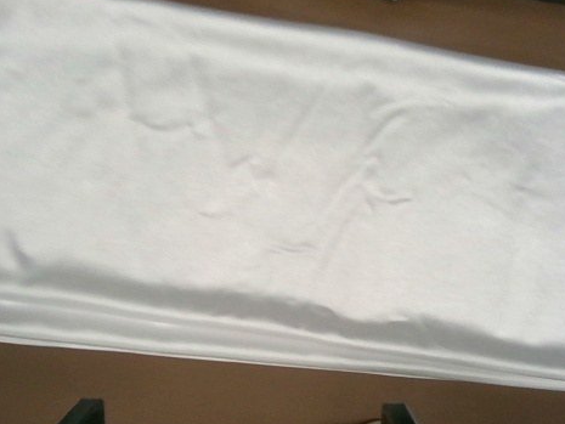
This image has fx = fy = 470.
What depth would a depth sensor at the camera report for the point at (107, 244)?
Answer:
46.0 centimetres
What is the distance between the camera and the point at (192, 29)?
Answer:
50.0 centimetres
How far back from the lens is the point at (128, 22)?
Answer:
49.2 centimetres
What depth does the camera see the point at (412, 188) at?
Answer:
50.7 centimetres
I'm checking: the point at (517, 298) further than 69 centimetres from the camera? Answer yes or no.
Answer:
no
What's the distance to the point at (462, 94) from the camera position?
Answer:
52.9 centimetres
